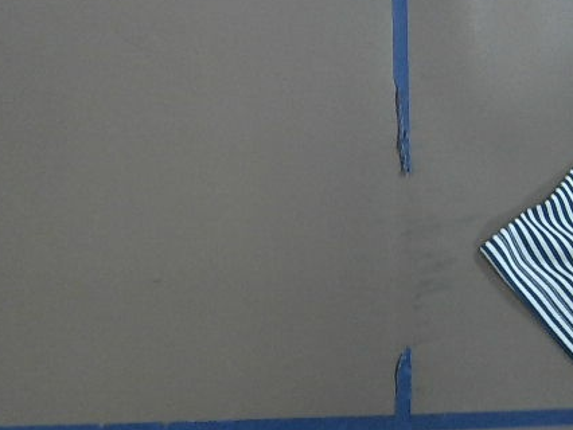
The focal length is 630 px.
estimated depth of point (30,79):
33.3 centimetres
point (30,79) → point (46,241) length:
8.5 centimetres
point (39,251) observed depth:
32.6 centimetres
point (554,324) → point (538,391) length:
3.7 centimetres
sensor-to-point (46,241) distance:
32.6 centimetres
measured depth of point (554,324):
34.2 centimetres
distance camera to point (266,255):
33.5 centimetres
